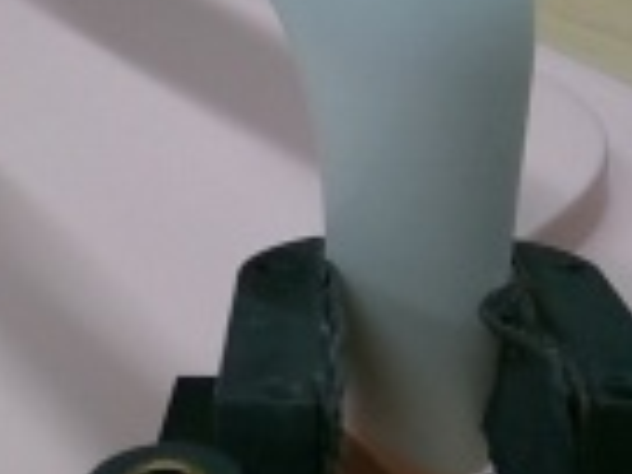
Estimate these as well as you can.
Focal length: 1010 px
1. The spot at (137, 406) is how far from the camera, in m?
0.120 m.
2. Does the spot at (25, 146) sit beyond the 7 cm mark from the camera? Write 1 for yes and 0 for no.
1
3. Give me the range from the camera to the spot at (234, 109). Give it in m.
0.174 m.
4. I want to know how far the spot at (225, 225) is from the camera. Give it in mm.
151 mm.
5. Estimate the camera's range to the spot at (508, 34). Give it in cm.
8.1 cm.
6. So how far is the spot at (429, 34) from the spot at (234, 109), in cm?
9.8 cm.
